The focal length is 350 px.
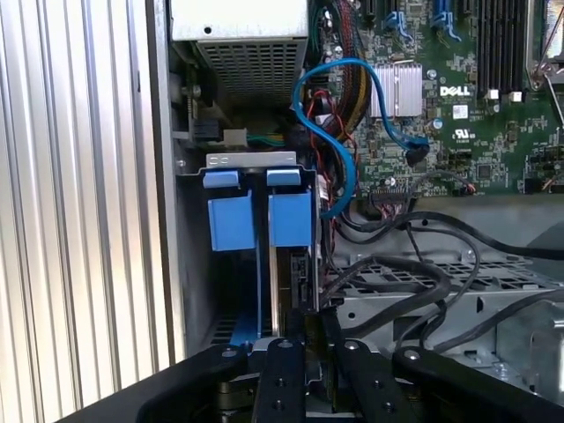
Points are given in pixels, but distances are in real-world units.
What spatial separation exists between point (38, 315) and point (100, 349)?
65mm

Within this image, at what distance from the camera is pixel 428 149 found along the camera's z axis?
30.5 cm

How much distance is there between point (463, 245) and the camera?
0.328m

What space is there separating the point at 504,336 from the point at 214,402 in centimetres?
22.0

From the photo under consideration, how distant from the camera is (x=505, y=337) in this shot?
231 millimetres

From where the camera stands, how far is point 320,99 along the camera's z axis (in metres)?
0.263

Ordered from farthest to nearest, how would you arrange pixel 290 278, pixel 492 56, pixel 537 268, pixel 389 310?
pixel 492 56, pixel 537 268, pixel 389 310, pixel 290 278

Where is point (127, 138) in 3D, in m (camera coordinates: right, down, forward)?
(-0.138, -0.069, 0.311)

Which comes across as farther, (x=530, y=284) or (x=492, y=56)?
(x=492, y=56)

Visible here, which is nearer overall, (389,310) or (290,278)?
(290,278)

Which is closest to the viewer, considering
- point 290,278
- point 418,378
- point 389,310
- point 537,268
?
point 418,378

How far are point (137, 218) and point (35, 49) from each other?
0.172m

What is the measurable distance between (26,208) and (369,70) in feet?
1.033

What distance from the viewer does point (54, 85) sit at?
306mm

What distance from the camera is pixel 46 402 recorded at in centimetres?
32.7

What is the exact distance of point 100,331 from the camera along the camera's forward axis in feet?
1.070

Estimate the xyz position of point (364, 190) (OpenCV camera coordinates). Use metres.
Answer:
(0.074, -0.023, 0.312)

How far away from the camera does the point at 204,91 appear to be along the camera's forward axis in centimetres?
19.3

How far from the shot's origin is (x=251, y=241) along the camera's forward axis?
17.6cm

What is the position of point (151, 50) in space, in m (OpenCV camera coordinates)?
(-0.057, -0.073, 0.153)

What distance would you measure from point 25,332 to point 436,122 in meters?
0.421

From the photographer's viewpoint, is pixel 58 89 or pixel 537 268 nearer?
pixel 537 268

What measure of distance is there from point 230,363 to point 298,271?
3.56 inches
